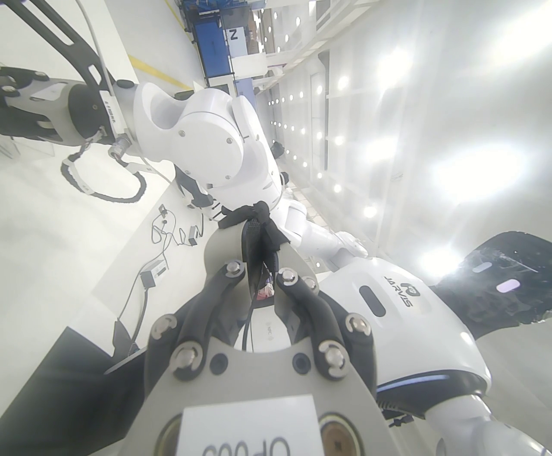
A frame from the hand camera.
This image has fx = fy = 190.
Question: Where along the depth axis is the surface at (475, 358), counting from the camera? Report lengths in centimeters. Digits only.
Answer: 33.5

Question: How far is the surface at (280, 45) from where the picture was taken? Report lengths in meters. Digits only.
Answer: 5.718

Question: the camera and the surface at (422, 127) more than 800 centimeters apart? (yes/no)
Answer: no

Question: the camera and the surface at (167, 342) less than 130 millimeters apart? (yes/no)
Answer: yes

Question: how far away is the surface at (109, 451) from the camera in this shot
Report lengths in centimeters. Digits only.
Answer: 40.2

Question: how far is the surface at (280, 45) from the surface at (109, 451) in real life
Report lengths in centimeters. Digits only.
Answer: 793.2

